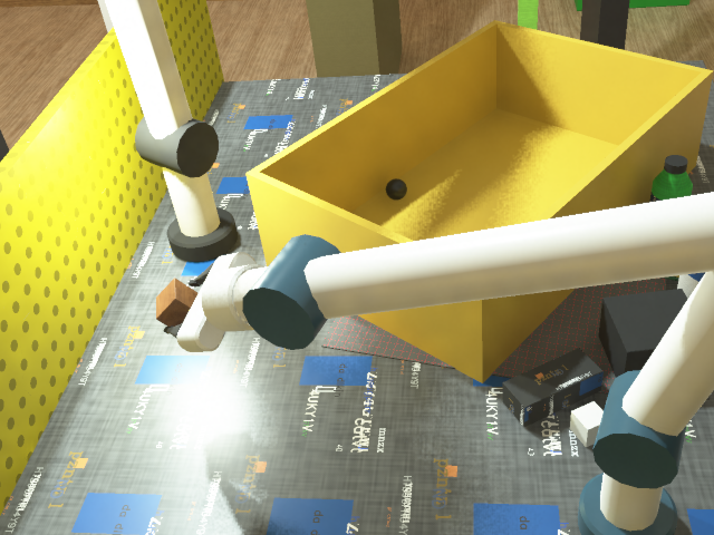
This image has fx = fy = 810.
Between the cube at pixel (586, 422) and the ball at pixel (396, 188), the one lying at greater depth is the ball.
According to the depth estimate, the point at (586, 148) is 55in from the camera.
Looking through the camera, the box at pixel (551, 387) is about 37in away.
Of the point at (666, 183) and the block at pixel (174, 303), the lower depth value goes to the block at pixel (174, 303).
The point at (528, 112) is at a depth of 59in.
